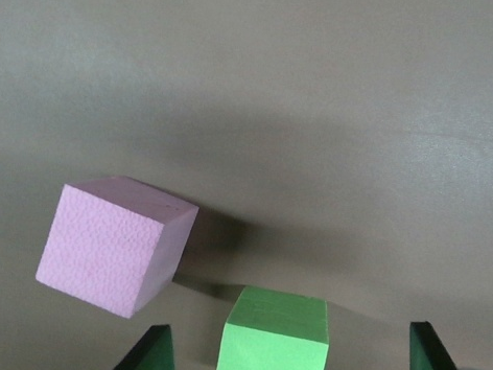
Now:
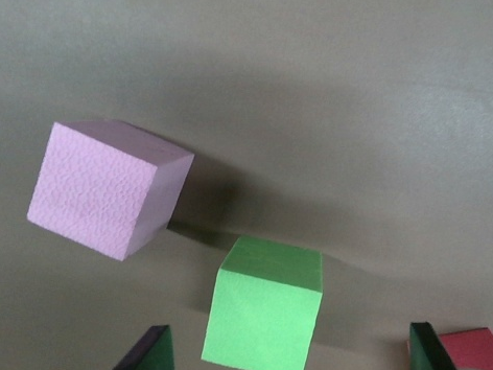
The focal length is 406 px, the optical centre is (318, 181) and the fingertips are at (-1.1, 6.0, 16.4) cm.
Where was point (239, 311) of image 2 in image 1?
[246, 366]
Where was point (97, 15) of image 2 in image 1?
[105, 78]
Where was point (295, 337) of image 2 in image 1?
out of view
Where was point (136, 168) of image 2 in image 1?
[143, 226]
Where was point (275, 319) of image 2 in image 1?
out of view
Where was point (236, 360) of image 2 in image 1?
out of view
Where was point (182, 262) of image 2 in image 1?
[188, 316]
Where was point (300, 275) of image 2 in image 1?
[306, 326]
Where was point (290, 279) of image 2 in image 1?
[296, 331]
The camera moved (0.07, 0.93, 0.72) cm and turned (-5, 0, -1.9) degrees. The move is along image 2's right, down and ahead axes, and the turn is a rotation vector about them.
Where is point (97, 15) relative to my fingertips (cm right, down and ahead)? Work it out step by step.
Match in image 1: (105, 78)
Lens distortion: small, but there's too little parallax to triangulate reliably
Estimated depth ≈ 26.3 cm
Right of the camera ≈ -14.5 cm
Down from the camera ≈ -10.9 cm
From the fingertips = (right, down, depth) − fingertips = (-14.5, -10.9, 26.3) − (-1.1, 6.0, 16.4) = (-13.4, -16.9, 9.9) cm
Between the fingers? no
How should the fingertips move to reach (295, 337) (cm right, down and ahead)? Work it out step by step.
Match in image 1: out of view, so can't triangulate
Estimated depth ≈ 23.4 cm
Right of the camera = (x − centre x) × depth / focal length = (295 − 318) × 23.4 / 406 = -1.3 cm
Down from the camera = (y − centre y) × depth / focal length = (337 − 181) × 23.4 / 406 = 9.0 cm
From the fingertips = (right, down, depth) − fingertips = (-1.3, 9.0, 23.4) − (-1.1, 6.0, 16.4) = (-0.2, 3.0, 7.0) cm
Between the fingers? no
